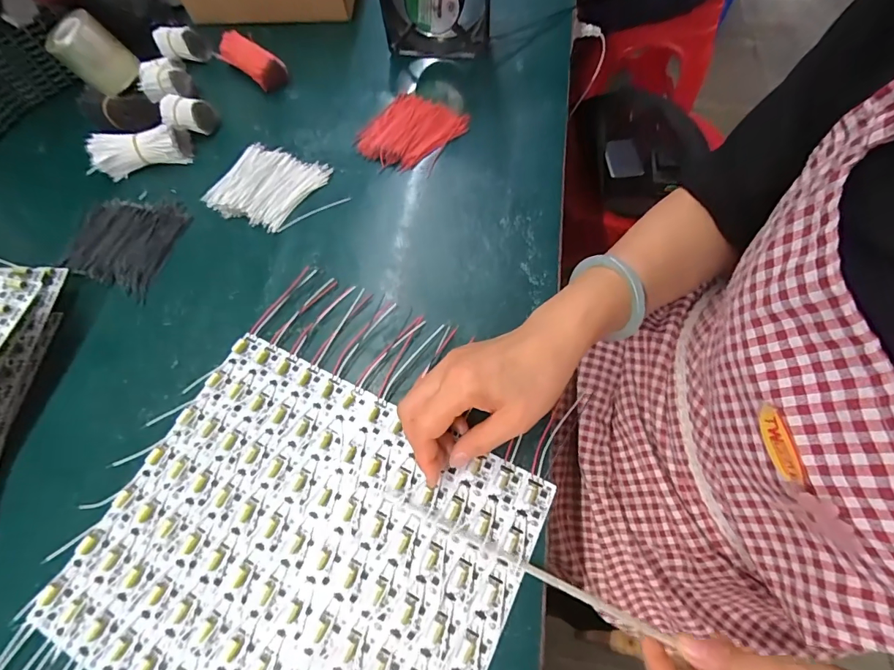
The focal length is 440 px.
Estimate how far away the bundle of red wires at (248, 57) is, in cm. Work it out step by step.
Endpoints: (221, 37), (285, 84)
Actual span ≈ 9.5 cm
Span in pixels = √((285 - 221)² + (84 - 37)²) = 79 px
Depth = focal length × actual span / span in pixels = 440 × 9.5 / 79 = 52.9 cm
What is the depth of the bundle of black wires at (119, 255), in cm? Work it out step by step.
Endpoints: (63, 265), (191, 218)
Actual span ≈ 13.6 cm
Span in pixels = √((191 - 63)² + (265 - 218)²) = 136 px
Depth = focal length × actual span / span in pixels = 440 × 13.6 / 136 = 44.0 cm
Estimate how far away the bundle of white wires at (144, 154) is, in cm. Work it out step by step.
Endpoints: (89, 160), (193, 146)
Actual span ≈ 11.2 cm
Span in pixels = √((193 - 89)² + (160 - 146)²) = 105 px
Depth = focal length × actual span / span in pixels = 440 × 11.2 / 105 = 46.9 cm
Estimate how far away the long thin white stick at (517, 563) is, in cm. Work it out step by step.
Endpoints: (390, 491), (670, 647)
Actual span ≈ 22.0 cm
Span in pixels = √((670 - 390)² + (647 - 491)²) = 321 px
Depth = focal length × actual span / span in pixels = 440 × 22.0 / 321 = 30.2 cm
